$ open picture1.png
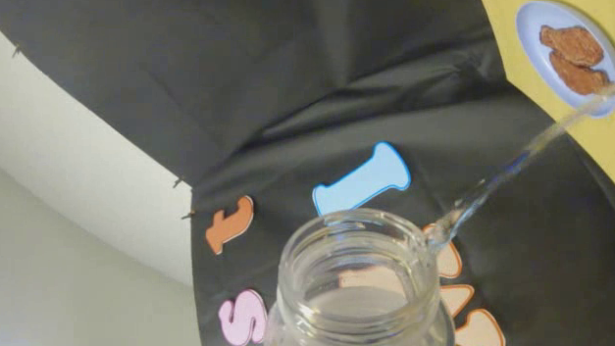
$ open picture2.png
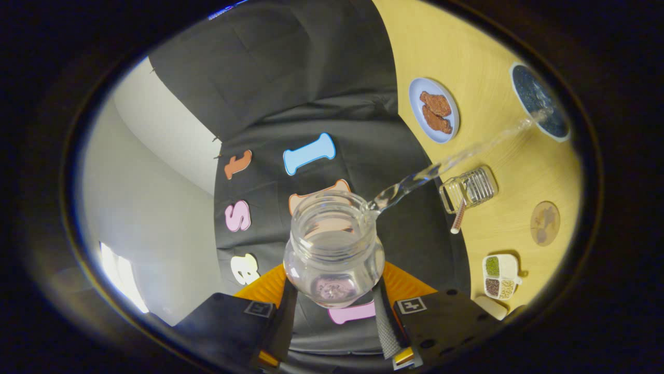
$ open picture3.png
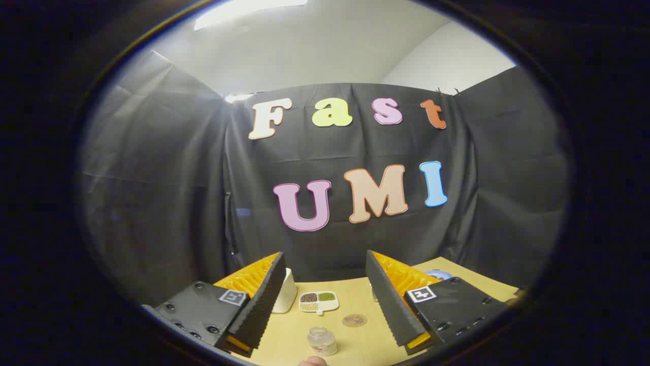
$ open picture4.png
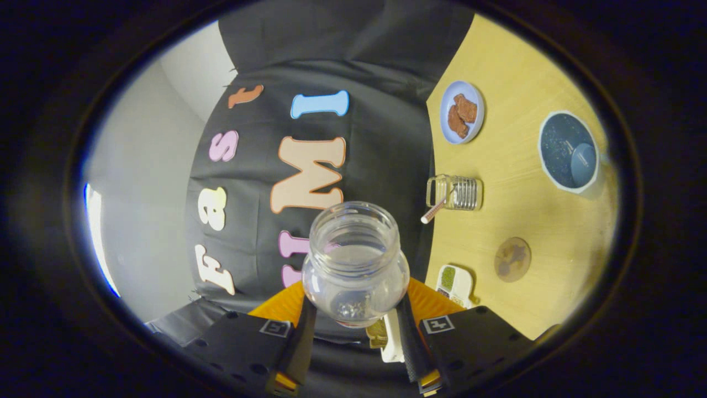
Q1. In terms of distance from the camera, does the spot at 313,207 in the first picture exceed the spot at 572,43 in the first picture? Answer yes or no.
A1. yes

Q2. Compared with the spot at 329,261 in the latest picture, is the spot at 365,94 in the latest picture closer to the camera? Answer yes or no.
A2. no

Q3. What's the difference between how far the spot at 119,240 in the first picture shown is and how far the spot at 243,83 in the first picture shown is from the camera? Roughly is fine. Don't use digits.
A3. seventy-two centimetres

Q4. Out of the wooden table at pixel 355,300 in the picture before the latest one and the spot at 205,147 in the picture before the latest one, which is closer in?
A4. the wooden table at pixel 355,300 in the picture before the latest one

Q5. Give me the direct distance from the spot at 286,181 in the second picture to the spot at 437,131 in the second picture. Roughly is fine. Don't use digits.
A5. seventy-four centimetres

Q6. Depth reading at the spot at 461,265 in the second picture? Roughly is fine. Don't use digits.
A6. forty-seven centimetres

